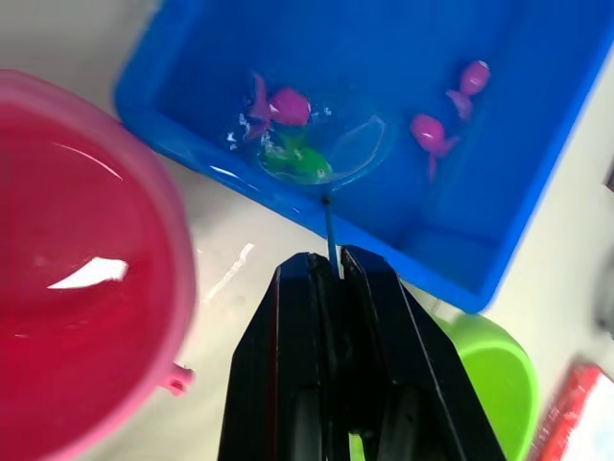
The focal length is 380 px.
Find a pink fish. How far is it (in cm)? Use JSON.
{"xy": [286, 104], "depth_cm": 19.1}
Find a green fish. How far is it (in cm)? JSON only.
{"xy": [298, 161], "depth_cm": 20.4}
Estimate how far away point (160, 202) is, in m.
0.11
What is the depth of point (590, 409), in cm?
39.1
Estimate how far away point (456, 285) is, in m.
0.20
